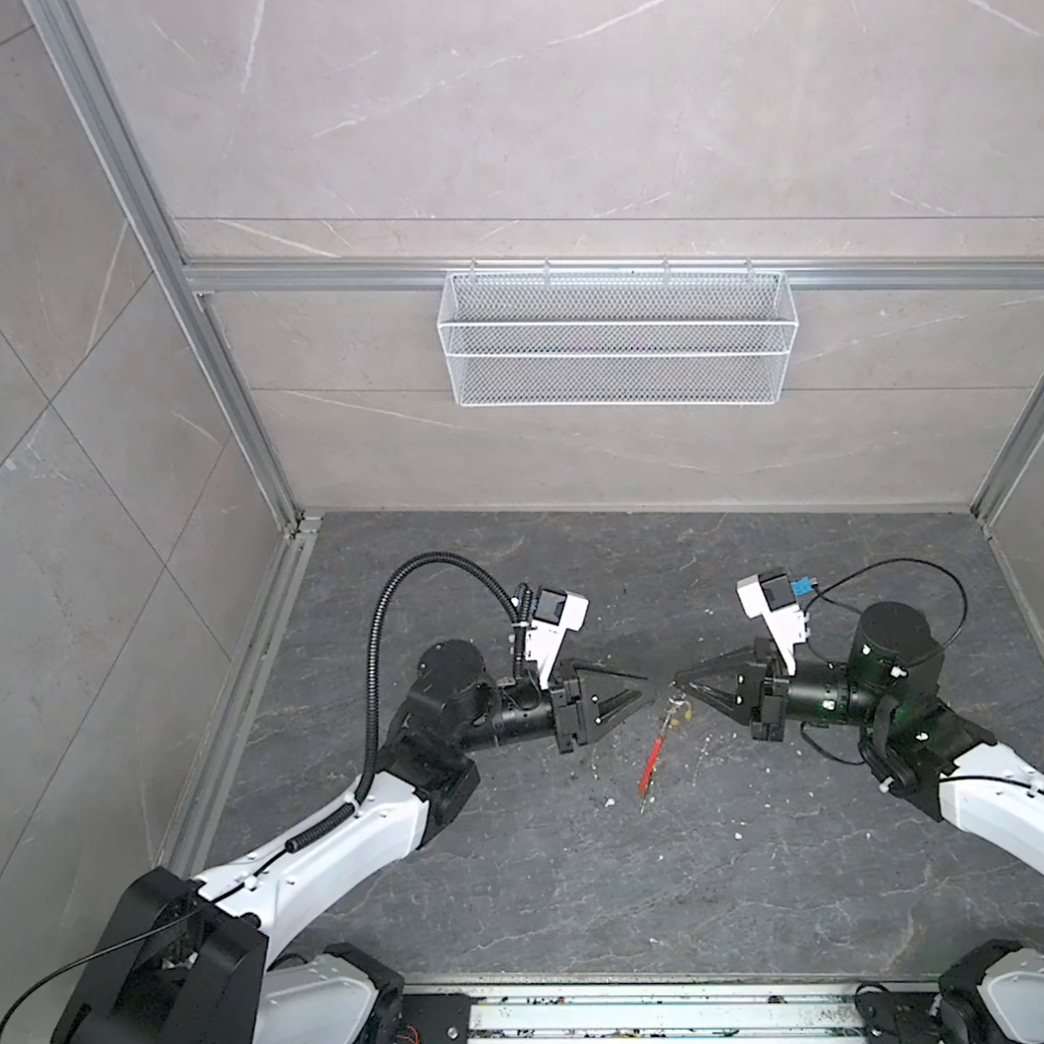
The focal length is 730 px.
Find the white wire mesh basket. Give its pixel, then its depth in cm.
(576, 355), 94.8 cm
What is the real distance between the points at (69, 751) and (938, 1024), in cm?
94.4
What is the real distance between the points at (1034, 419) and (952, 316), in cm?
22.9
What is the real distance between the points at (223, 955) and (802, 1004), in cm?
60.9
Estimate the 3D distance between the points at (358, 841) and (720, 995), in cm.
47.3
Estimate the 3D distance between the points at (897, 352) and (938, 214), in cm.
19.5
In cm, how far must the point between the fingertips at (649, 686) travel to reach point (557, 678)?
10.0
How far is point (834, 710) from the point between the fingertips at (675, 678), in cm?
14.8
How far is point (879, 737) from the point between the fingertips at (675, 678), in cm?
18.8
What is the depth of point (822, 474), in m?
1.202
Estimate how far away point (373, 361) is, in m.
1.037
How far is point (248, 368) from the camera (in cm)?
106.3
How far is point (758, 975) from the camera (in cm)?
79.9
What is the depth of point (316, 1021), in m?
0.573
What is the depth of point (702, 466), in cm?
120.2
